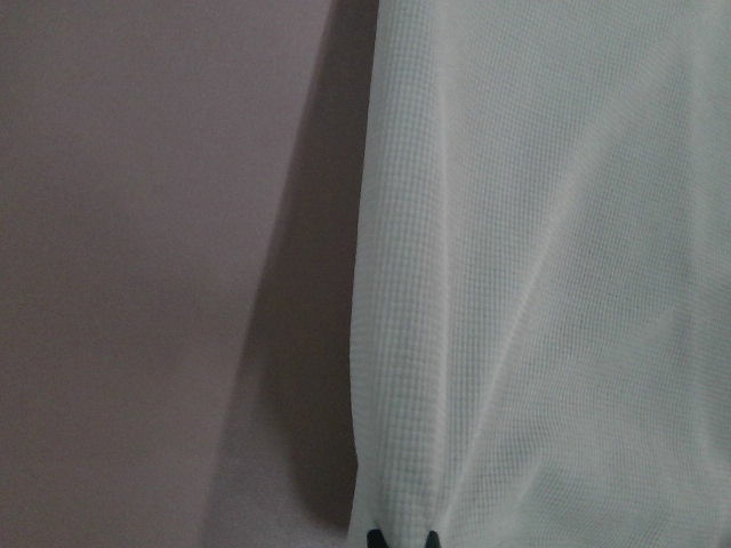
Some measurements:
### How much more distant from the viewpoint is the spot at pixel <596, 530> than the spot at pixel <63, 529>?
55 mm.

### Depth ordering question: the spot at pixel <655, 33> in front of the spot at pixel <18, 467> relative to the camera?
No.

### What is the Euclidean distance between the spot at pixel <655, 33> and the spot at pixel <310, 282>?
200 mm.

### Depth reading at the spot at pixel <240, 85>?
190 mm.

### How far does the spot at pixel <240, 85> sit from the spot at pixel <63, 529>?
159 mm.

### For this image, is the spot at pixel <16, 356> less than 210 mm away from the camera?
Yes.

### how far away is the spot at pixel <310, 282> from the camera in this shot
195 mm.

